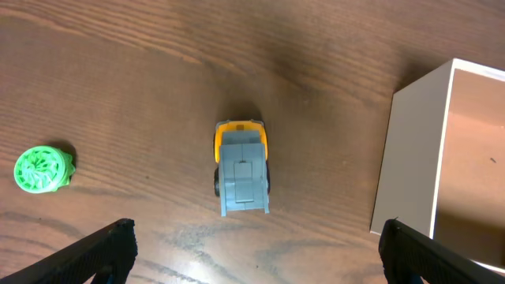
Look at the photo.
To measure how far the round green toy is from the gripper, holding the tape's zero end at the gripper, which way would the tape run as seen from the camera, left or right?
left
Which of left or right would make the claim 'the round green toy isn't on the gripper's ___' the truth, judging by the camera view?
right
